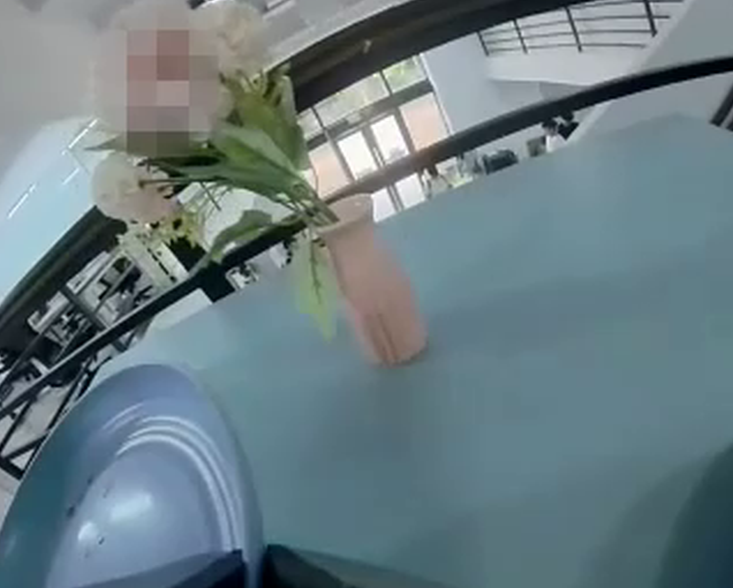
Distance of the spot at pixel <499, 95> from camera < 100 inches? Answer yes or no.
No
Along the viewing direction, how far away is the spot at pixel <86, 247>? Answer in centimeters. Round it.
55 centimeters
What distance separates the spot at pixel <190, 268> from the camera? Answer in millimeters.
632 millimeters
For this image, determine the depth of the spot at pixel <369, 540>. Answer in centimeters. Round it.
18 centimeters
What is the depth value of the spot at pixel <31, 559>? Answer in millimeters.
93 millimeters
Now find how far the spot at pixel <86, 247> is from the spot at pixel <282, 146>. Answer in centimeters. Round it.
59 centimeters
